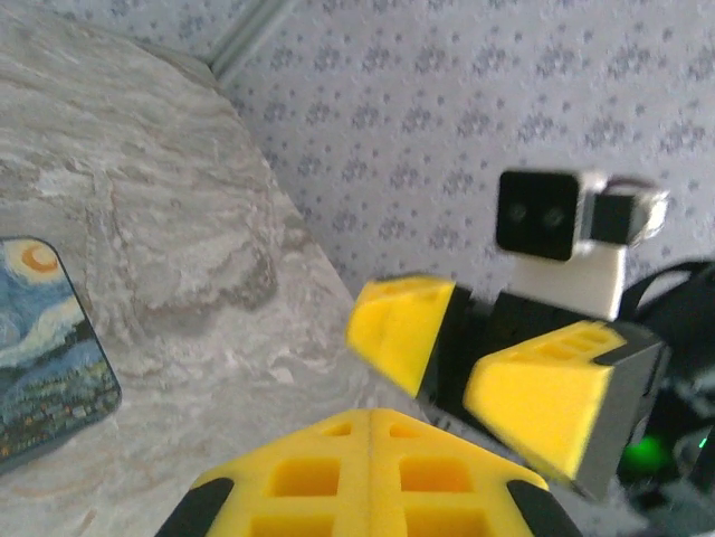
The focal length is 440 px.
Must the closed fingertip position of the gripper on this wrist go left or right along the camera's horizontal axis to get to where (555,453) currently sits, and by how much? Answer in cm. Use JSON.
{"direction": "right", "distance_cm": 5.3}

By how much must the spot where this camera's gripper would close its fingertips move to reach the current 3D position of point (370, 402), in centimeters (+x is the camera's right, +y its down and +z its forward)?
(0.9, 14.7, 50.7)

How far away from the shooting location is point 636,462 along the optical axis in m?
0.246

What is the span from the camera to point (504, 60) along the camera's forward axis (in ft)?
1.993

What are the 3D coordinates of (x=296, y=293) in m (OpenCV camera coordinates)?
(-0.091, 0.033, 0.600)

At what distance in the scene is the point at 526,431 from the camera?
123 millimetres

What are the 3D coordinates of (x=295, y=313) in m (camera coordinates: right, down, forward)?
(-0.088, 0.058, 0.576)

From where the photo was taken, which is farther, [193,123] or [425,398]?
[193,123]

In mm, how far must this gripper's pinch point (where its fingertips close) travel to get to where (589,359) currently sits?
77

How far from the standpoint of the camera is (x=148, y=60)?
61.5 cm

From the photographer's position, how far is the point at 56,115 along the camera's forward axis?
0.445 metres

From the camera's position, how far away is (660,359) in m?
0.173

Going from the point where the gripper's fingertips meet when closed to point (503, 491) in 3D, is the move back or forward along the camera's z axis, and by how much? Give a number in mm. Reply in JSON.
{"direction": "back", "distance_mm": 33}

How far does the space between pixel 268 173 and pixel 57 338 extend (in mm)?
485

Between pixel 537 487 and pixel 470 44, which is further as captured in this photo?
pixel 470 44

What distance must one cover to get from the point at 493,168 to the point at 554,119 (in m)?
0.102

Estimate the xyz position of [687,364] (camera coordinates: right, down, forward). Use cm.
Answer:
(16.2, 4.7, 21.6)

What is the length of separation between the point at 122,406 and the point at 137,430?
23 millimetres

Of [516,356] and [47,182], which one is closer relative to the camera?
[516,356]

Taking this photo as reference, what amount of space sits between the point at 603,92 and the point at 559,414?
580mm

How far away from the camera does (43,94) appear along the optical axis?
0.445 metres

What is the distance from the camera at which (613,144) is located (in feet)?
1.874

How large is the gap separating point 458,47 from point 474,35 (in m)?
0.026

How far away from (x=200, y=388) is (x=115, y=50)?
46.5 centimetres

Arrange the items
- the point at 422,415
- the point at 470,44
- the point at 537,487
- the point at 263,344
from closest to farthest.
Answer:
the point at 537,487 → the point at 263,344 → the point at 470,44 → the point at 422,415

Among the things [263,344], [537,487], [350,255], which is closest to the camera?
[537,487]

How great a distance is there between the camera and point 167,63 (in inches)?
25.47
